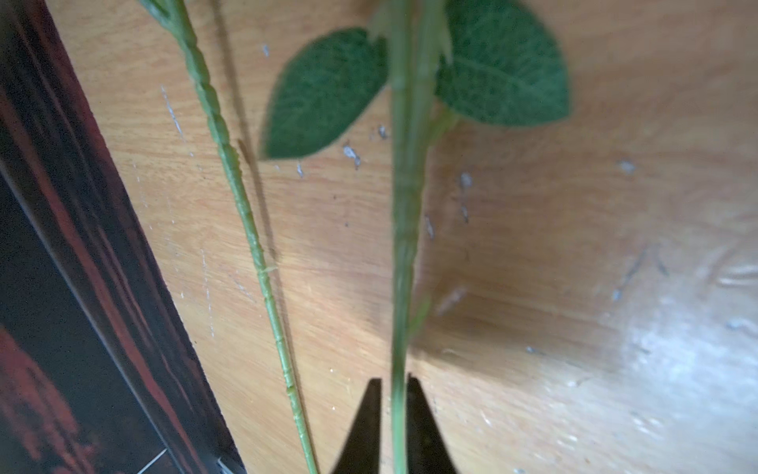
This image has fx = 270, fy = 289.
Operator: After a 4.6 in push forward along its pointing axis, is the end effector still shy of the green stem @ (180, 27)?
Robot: no
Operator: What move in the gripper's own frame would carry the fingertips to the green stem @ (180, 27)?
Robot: left by 6.9 cm, up by 10.7 cm, forward by 4.7 cm
